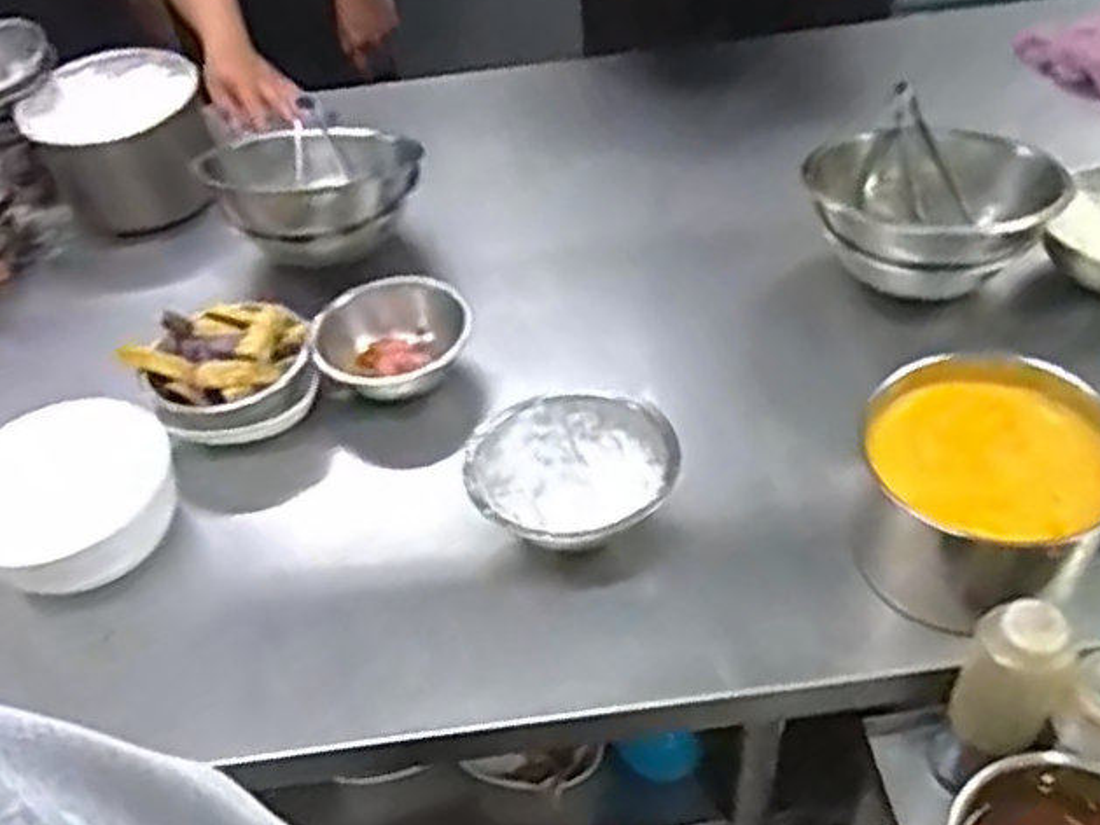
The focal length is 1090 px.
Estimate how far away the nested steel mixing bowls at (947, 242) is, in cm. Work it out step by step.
Endpoints: (802, 181), (1073, 183)
True span ≈ 27.1 cm
Apparent span = √((1073 − 802)² + (183 − 181)²) = 271 px
Depth = focal length × true span / apparent span = 1090 × 27.1 / 271 = 109.0 cm
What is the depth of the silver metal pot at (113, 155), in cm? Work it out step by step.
Endpoints: (20, 133), (212, 134)
True span ≈ 22.5 cm
Apparent span = √((212 − 20)² + (134 − 133)²) = 192 px
Depth = focal length × true span / apparent span = 1090 × 22.5 / 192 = 127.7 cm
